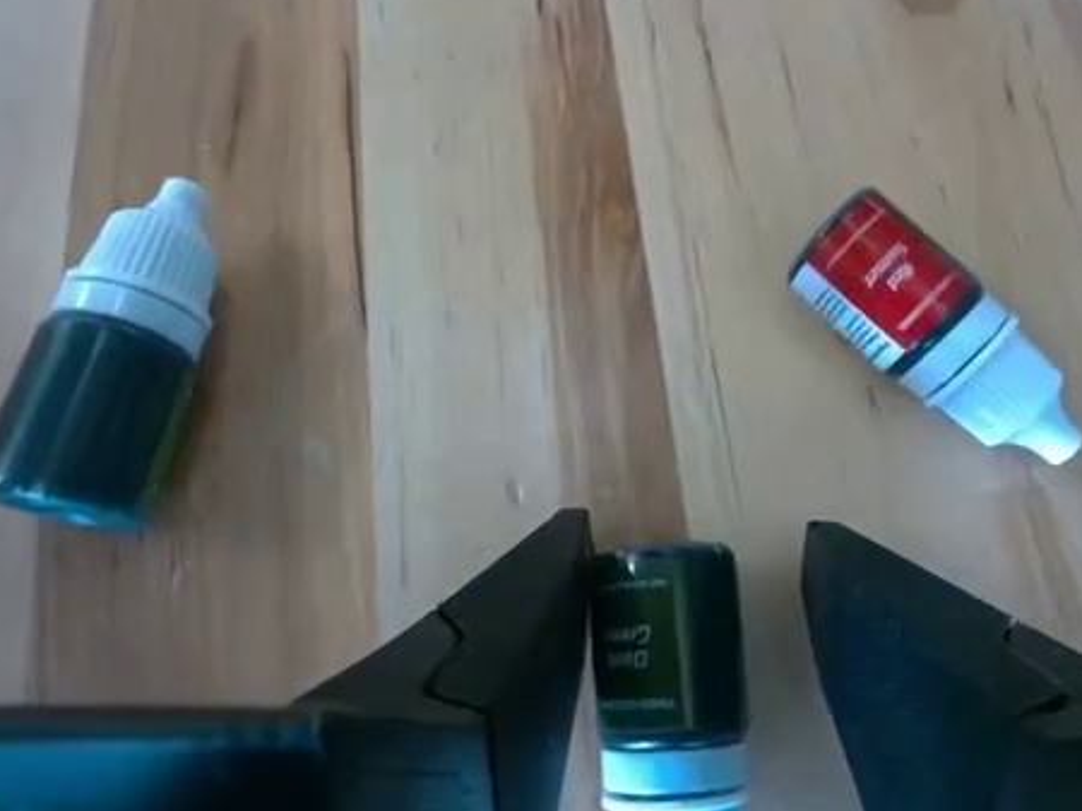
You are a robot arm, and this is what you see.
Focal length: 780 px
the dark bottle seen at column 75, row 451 observed depth: 9.2 centimeters.
the dark bottle seen at column 75, row 451 measured length: 4.8 centimeters.
